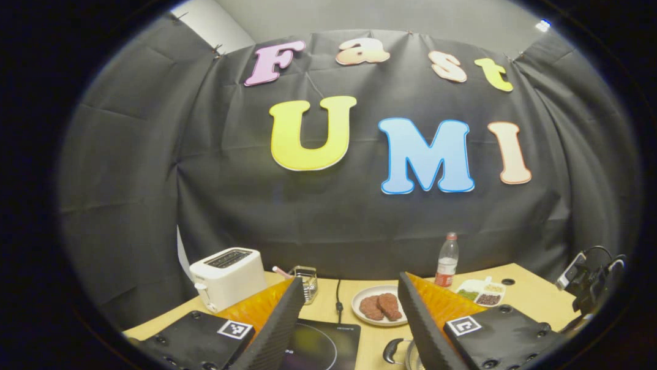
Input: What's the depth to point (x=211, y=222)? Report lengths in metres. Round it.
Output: ~0.77 m
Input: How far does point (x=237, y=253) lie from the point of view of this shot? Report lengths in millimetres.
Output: ~531 mm
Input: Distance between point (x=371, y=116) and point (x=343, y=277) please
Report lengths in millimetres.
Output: ~728 mm
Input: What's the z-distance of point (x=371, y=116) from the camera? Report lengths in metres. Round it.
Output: ~0.72 m
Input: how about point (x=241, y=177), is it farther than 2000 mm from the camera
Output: no
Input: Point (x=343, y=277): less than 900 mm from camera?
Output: yes
